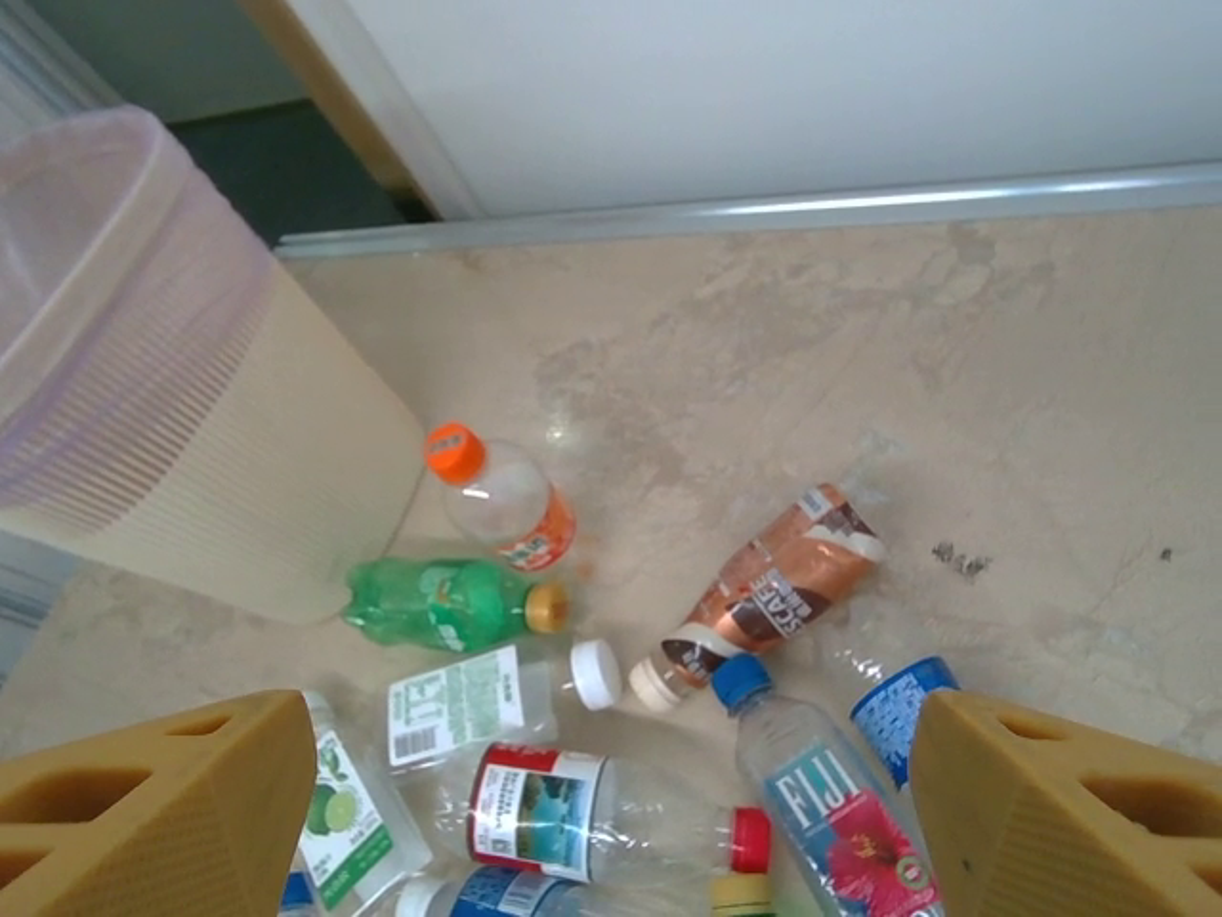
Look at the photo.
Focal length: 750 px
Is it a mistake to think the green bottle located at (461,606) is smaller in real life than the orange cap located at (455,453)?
yes

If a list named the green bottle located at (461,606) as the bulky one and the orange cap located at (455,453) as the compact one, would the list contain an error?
no

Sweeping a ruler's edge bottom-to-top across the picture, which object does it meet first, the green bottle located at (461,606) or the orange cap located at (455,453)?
the green bottle

